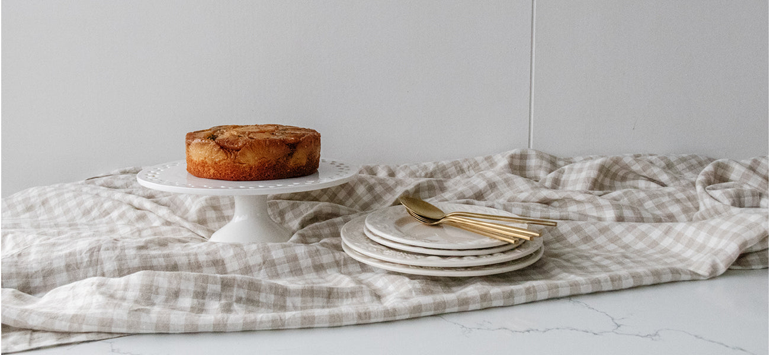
> The stack of plates at (433, 244) is how far from the camera? No need to be exact.
107cm
> Could you estimate how far the gold spoon at (439, 214) is from the camera? No need to be exact.
120cm
> Is the cake stand pedestal base at (251, 223) nearer the camera than the spot at pixel (562, 9), or is it the reverse?
The cake stand pedestal base at (251, 223)
> closer to camera: the spot at pixel (334, 118) or the cake at (253, 152)?
The cake at (253, 152)
> Pick the nearer of the spot at pixel (377, 114) and the white cake stand at (246, 196).
The white cake stand at (246, 196)
> Give me the direct distance from the gold spoon at (439, 214) to the white cake stand at (246, 196). No need to be exact.
27cm
